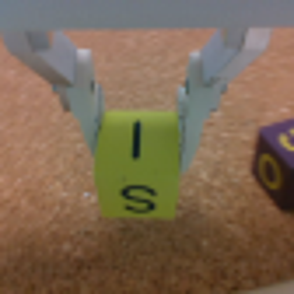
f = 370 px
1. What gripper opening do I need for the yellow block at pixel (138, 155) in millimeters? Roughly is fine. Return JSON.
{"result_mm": 35}
